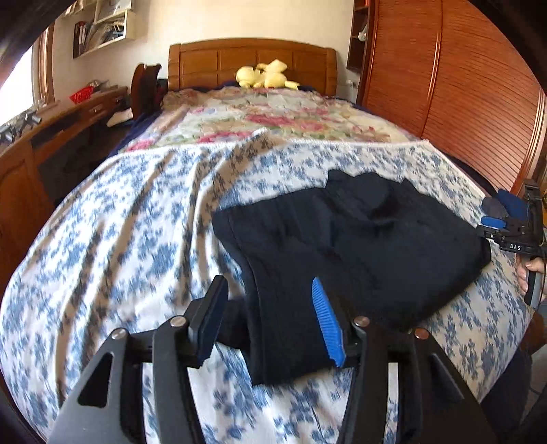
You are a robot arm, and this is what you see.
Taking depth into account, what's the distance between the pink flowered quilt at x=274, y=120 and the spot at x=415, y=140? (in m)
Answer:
0.667 m.
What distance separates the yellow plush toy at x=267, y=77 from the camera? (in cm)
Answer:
129.5 cm.
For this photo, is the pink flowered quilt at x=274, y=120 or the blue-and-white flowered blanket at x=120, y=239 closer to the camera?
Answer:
The blue-and-white flowered blanket.
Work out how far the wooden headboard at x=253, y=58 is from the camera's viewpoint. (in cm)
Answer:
130.6 cm.
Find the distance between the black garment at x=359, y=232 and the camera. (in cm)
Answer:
31.4 cm.
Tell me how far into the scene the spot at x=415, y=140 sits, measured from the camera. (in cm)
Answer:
72.9 cm.
